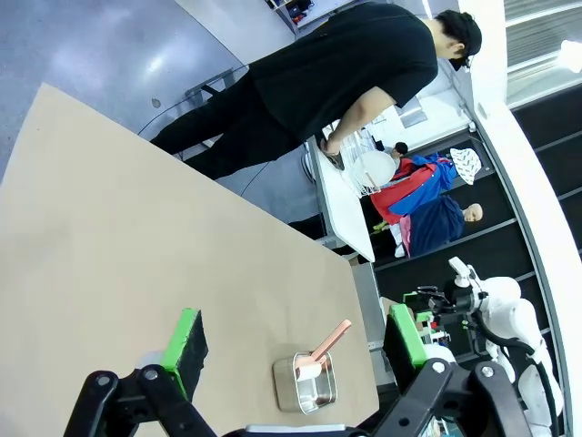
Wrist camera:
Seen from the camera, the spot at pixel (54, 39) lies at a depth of 1.252 metres.
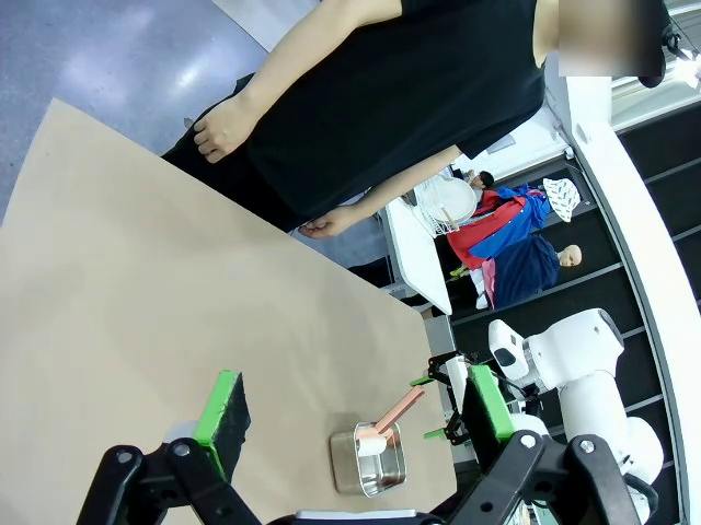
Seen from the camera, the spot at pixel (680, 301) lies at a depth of 3.038 metres.
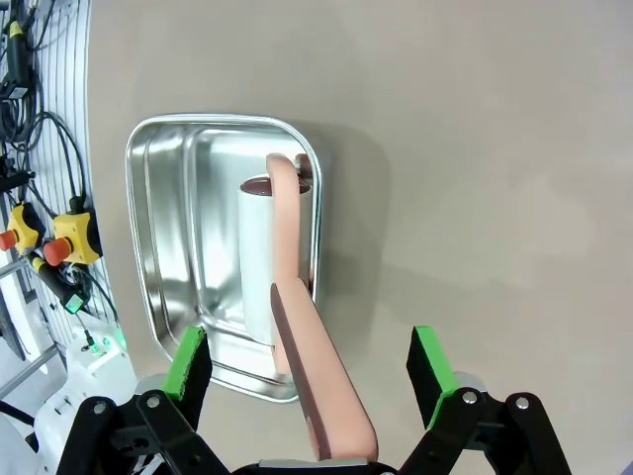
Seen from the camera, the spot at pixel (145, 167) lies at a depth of 0.209 metres.
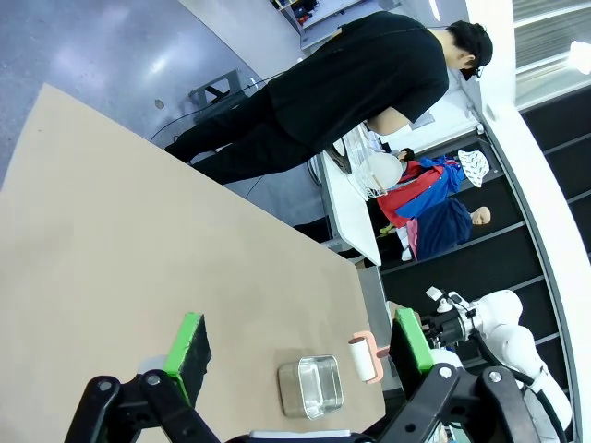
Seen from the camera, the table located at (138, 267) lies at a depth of 0.426 metres.
